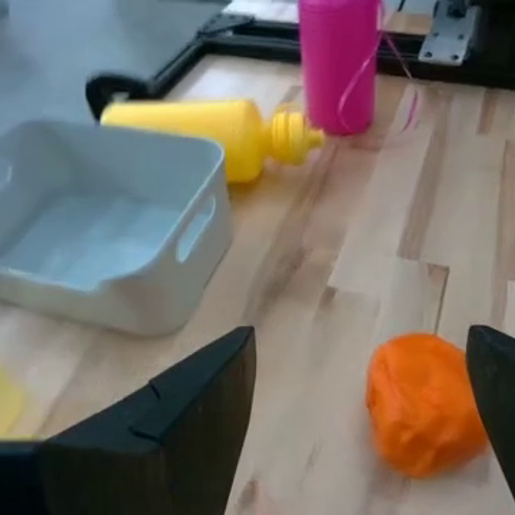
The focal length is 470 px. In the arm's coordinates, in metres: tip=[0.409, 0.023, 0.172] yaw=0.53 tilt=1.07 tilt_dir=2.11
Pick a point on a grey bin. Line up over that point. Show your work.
Grey bin: at (75, 228)
Spot straight below the gripper: below the picture
Offset right in the picture ≈ -0.231 m
Offset up in the picture ≈ 0.230 m
Picture right, in the arm's axes = (cos(yaw), sin(yaw)) = (cos(0.53), sin(0.53)) = (0.863, 0.506)
Picture up, in the arm's axes = (-sin(yaw), cos(yaw)) = (-0.506, 0.863)
Move = offset right × picture right + offset up × picture up = -0.231 × (0.863, 0.506) + 0.230 × (-0.506, 0.863) = (-0.316, 0.082) m
Target = tip + move = (0.409, 0.023) + (-0.316, 0.082) = (0.093, 0.105) m
Length of the move = √((-0.316)² + 0.082²) = 0.326 m
Lined up to begin with (within 0.02 m)? 0.326 ≥ 0.02, so no
